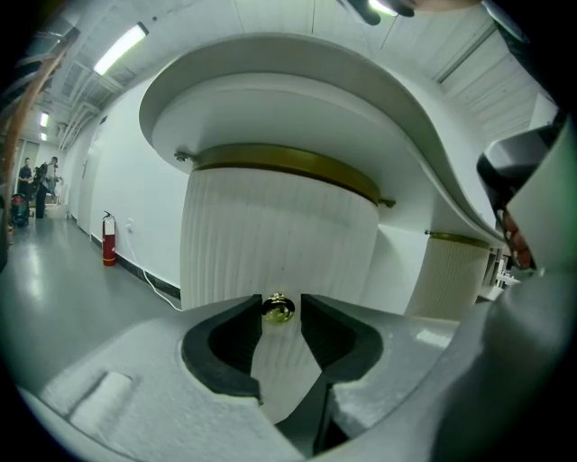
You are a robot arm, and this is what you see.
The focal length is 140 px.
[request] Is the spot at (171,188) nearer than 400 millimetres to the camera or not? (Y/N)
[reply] N
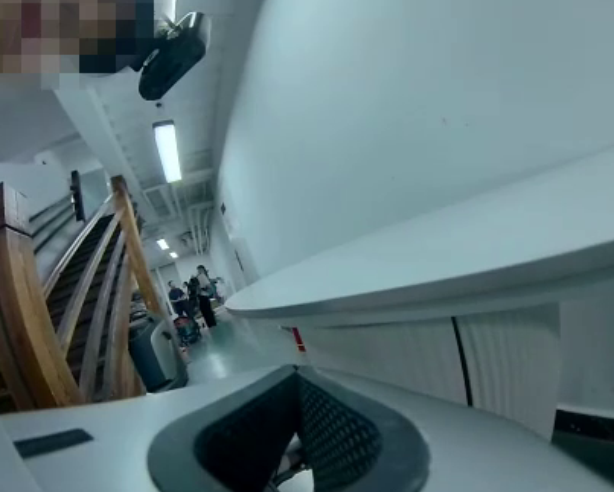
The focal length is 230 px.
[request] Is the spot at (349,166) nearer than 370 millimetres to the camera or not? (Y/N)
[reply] N
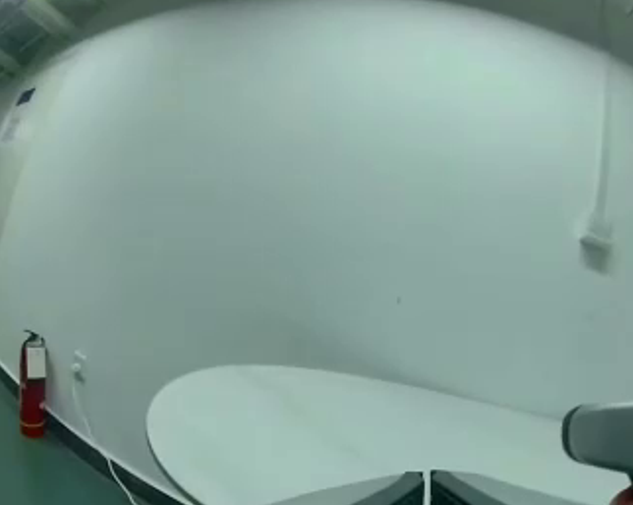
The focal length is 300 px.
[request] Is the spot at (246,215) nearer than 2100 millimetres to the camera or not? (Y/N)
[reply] Y
